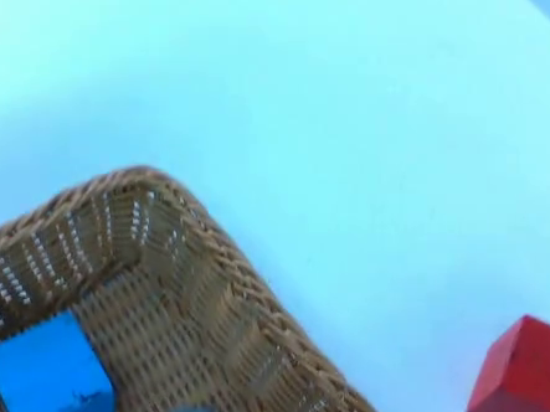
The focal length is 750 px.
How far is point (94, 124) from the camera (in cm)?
52.6
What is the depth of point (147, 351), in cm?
43.7
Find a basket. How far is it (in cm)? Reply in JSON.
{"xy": [186, 329], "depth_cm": 44.4}
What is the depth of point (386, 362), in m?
0.448
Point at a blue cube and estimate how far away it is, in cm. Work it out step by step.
Pixel: (49, 375)
Edge pixels: (7, 407), (99, 363)
Apparent size = √((99 − 7)² + (407 − 363)²) = 102 px
Physical size ≈ 4.9 cm
Distance = focal length × physical size ÷ apparent size = 750 × 4.9 ÷ 102 = 36.0 cm
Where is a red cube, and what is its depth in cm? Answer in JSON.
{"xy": [518, 397], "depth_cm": 39.1}
